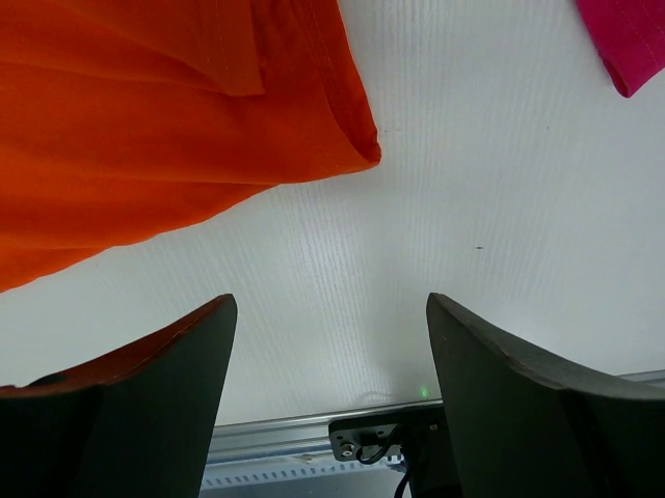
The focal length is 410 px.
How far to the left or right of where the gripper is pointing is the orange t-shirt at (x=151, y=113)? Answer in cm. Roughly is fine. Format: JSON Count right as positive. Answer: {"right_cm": -8}
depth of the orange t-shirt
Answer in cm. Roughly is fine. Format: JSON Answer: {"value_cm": 19}
